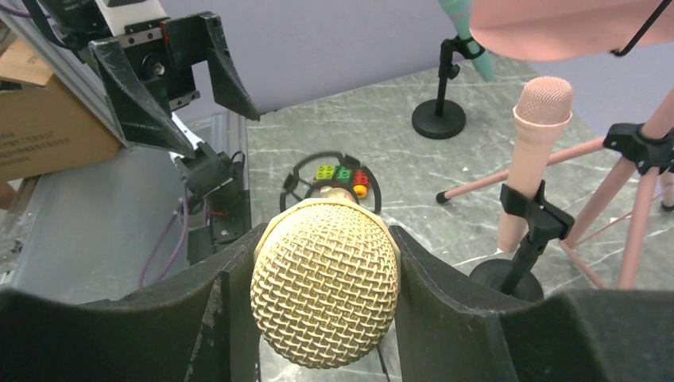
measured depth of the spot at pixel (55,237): 73.7 centimetres.
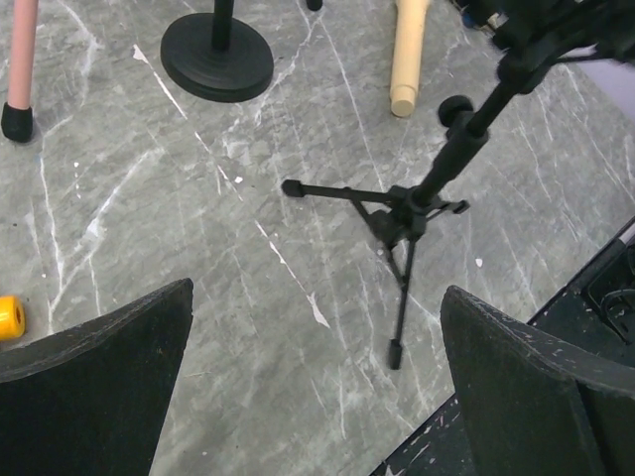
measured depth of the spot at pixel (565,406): 6.9 centimetres.
